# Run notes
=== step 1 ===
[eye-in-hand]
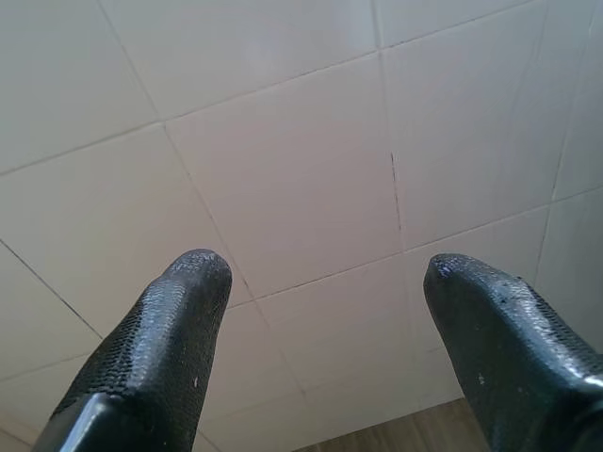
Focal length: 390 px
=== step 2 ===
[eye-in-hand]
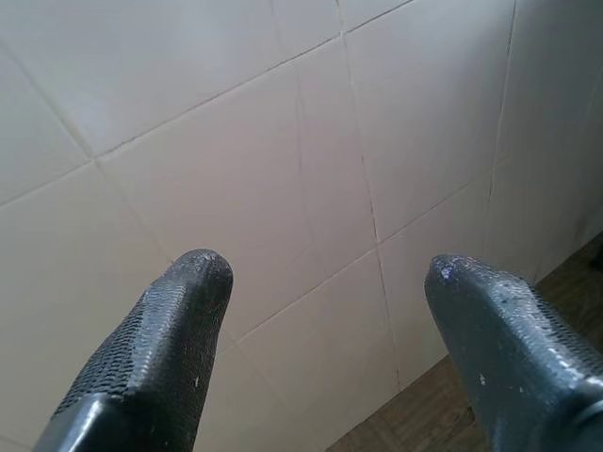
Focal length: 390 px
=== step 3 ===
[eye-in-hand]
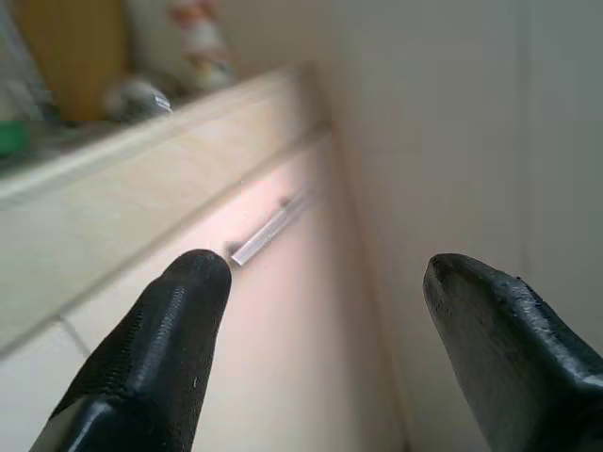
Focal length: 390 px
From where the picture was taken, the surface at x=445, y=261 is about 9.4 centimetres away.
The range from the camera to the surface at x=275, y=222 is 36.1 centimetres.
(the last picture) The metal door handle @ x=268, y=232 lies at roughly 35.2 centimetres from the camera.
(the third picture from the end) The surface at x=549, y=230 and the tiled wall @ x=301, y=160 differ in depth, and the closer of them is the tiled wall @ x=301, y=160.
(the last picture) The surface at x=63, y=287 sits 19.7 centimetres from the camera.
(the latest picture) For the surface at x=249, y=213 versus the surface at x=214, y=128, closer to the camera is the surface at x=214, y=128.
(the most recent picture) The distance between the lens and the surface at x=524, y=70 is 35.5 centimetres.
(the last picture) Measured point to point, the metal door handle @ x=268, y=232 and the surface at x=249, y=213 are 3.5 centimetres apart.
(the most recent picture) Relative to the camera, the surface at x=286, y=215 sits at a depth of 37.8 centimetres.
